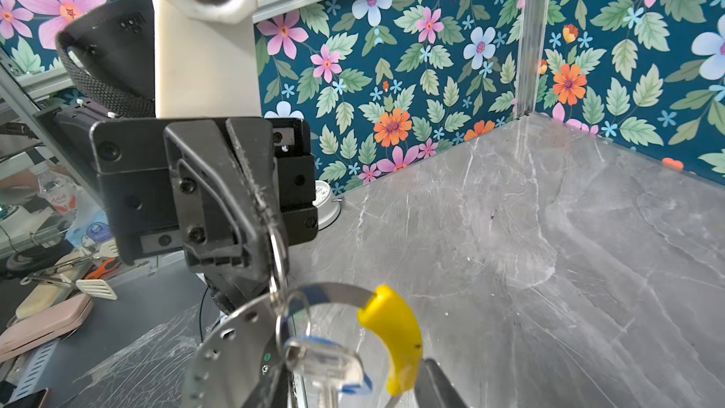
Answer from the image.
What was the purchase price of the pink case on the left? The photo cannot show its price.
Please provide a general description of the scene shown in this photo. The photo shows black mechanical parts and a curved metal piece bearing a bright yellow cover, positioned above a grey, marble-patterned surface. Behind the surface are dark blue panels decorated with colourful flowers and leaves. Assorted items, including a clear bottle and a pink case, lie on the left side.
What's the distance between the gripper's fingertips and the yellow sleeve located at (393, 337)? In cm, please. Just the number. 2.3
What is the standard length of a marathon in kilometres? 42.195 kilometres
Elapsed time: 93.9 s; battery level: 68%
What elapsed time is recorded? 93.9 s
